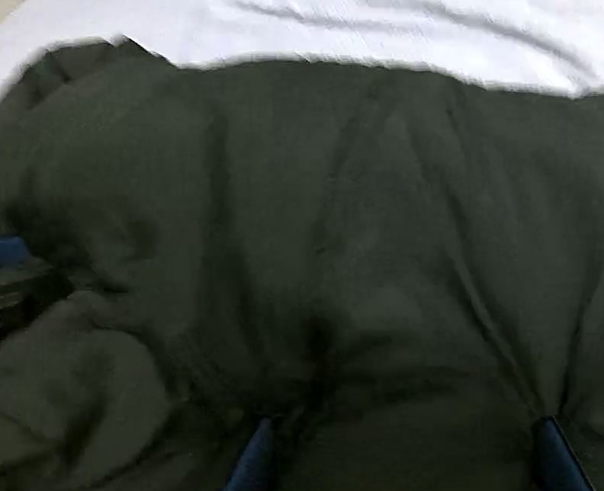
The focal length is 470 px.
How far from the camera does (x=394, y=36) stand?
0.29 m

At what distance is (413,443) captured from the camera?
0.09 metres

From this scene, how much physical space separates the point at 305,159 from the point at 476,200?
4.8 cm

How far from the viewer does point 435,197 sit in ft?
0.38

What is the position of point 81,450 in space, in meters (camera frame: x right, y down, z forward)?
(-0.067, 0.055, 0.116)

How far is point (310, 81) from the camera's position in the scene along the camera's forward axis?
145 millimetres

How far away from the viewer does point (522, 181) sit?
11.0 centimetres

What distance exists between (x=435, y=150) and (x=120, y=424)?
0.374ft

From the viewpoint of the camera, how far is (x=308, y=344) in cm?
11.7

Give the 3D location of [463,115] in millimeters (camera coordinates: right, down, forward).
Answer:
(44, -37, 123)

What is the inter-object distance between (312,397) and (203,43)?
1.088ft

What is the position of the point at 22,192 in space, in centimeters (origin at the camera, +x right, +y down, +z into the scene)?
(-11.0, -2.3, 15.8)

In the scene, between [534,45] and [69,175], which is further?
[534,45]

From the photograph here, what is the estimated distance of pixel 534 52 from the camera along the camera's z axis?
25.3 cm

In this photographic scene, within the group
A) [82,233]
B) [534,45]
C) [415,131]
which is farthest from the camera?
[534,45]

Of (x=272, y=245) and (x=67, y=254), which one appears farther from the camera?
(x=67, y=254)

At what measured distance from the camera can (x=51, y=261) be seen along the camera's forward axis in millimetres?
164

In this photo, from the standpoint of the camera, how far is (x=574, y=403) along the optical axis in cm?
9.4

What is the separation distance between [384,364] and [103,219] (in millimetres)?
99

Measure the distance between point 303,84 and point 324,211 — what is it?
4.9cm

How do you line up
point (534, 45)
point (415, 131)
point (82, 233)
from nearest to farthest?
1. point (415, 131)
2. point (82, 233)
3. point (534, 45)

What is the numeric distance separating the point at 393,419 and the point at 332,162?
0.226 ft

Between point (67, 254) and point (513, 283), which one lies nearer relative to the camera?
point (513, 283)
